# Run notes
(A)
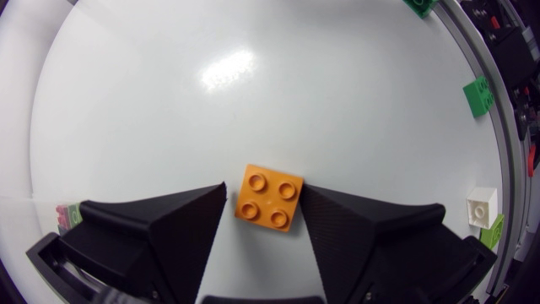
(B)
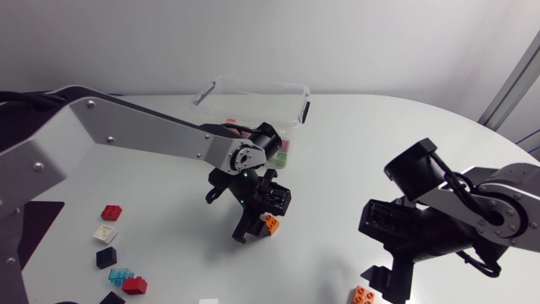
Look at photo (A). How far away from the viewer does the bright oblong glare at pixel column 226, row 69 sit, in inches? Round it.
The camera is 5 inches from the bright oblong glare at pixel column 226, row 69.
